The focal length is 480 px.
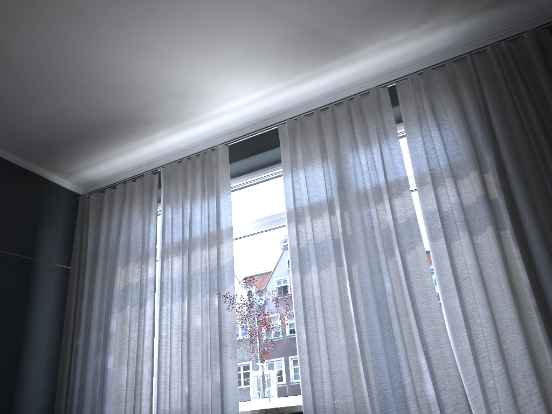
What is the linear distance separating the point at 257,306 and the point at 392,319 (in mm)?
1204

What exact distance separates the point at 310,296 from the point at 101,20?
2.08 metres

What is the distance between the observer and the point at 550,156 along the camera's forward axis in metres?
2.56

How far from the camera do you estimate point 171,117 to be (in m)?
3.75

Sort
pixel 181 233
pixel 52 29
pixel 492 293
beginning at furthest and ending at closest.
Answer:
1. pixel 181 233
2. pixel 52 29
3. pixel 492 293

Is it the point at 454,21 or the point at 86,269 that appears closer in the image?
the point at 454,21

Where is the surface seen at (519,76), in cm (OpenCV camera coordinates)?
(143, -81, 280)

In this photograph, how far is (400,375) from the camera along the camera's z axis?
253 cm

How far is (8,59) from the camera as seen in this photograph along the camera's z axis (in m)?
3.08

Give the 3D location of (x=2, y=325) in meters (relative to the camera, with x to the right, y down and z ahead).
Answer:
(-2.08, 0.84, 3.63)

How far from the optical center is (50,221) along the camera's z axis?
168 inches

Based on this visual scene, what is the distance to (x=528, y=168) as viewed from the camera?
2612mm

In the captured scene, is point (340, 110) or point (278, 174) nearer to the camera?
point (340, 110)

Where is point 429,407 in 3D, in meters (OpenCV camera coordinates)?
(0.77, 0.97, 2.41)

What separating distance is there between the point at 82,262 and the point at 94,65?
5.64 ft

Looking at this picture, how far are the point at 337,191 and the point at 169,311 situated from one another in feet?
4.86

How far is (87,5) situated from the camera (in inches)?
108

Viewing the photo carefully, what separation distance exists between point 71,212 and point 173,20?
238cm

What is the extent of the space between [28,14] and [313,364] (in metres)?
2.62

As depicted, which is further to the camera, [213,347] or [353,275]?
[213,347]

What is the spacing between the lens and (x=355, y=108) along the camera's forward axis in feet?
10.9

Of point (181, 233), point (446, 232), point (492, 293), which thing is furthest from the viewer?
point (181, 233)

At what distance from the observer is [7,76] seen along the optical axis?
10.6ft
